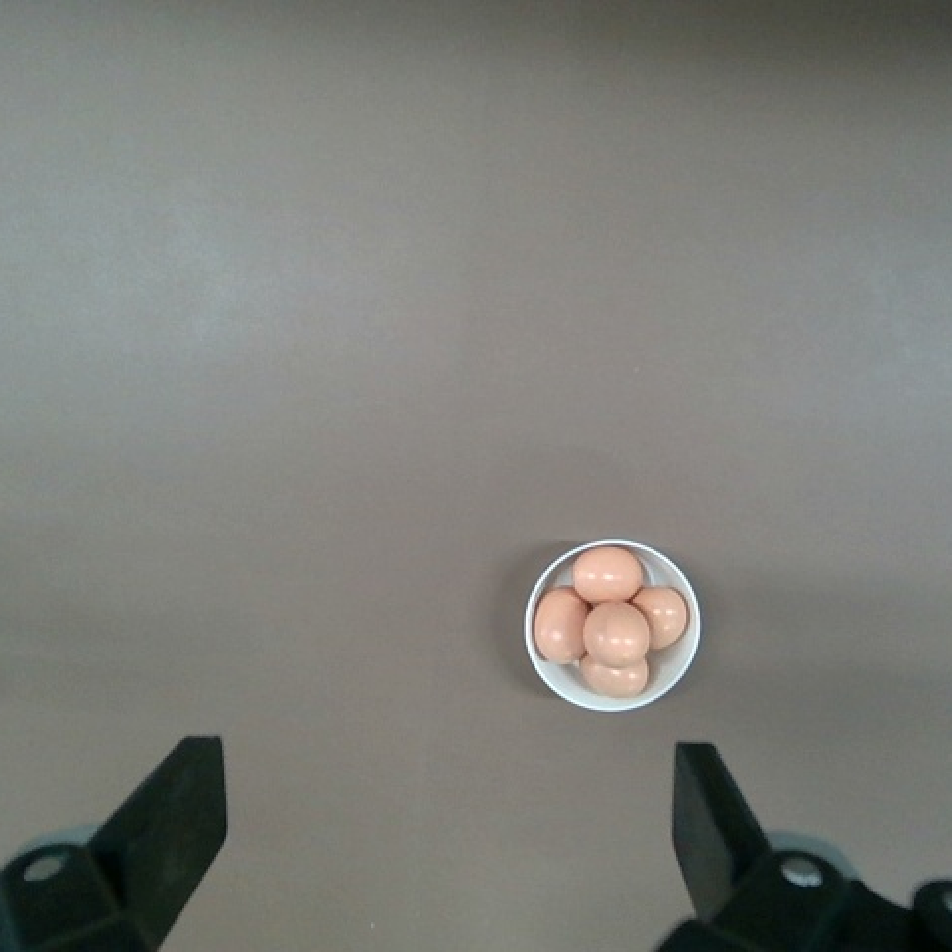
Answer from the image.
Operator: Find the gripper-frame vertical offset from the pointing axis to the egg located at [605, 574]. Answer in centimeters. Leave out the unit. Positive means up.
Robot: -4.4
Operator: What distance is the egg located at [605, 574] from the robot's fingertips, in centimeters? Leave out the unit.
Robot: 35.7
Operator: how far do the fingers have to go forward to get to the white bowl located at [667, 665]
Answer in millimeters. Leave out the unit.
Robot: 356
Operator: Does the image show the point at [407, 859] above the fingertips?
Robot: no
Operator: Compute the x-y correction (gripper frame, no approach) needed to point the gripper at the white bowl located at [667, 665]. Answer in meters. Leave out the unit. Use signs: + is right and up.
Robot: (0.125, -0.111)
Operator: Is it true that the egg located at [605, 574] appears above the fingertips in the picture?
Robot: yes
